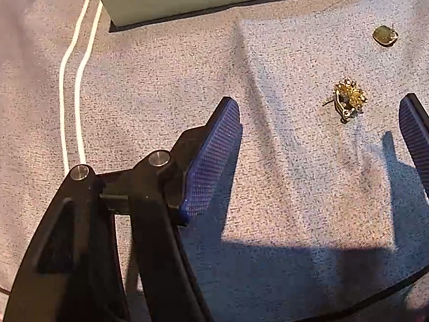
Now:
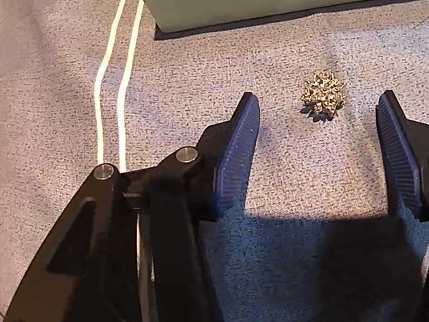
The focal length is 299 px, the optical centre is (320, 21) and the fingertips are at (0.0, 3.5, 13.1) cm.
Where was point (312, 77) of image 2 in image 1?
[225, 56]
